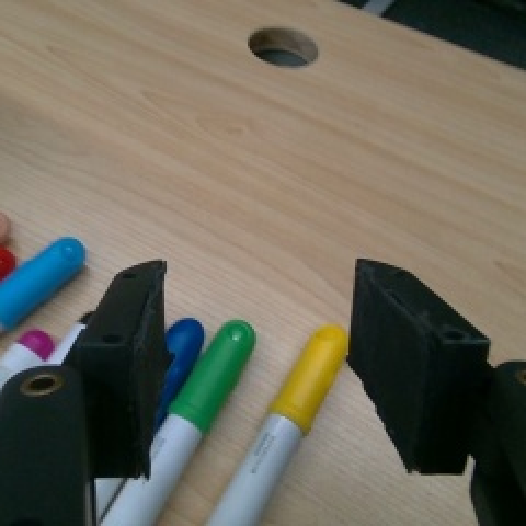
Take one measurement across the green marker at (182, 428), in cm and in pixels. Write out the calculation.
Real size ≈ 1.4 cm
Edge pixels: (167, 419), (201, 439)
Size in pixels = √((201 − 167)² + (439 − 419)²) = 39 px
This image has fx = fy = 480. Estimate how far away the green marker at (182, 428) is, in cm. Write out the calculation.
Depth = focal length × real size / size in pixels = 480 × 1.4 / 39 = 17.2 cm
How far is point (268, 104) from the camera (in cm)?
29.1
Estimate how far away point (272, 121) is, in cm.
28.2
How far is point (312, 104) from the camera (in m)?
0.296
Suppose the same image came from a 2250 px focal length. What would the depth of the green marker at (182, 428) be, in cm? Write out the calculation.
Depth = focal length × real size / size in pixels = 2250 × 1.4 / 39 = 80.8 cm
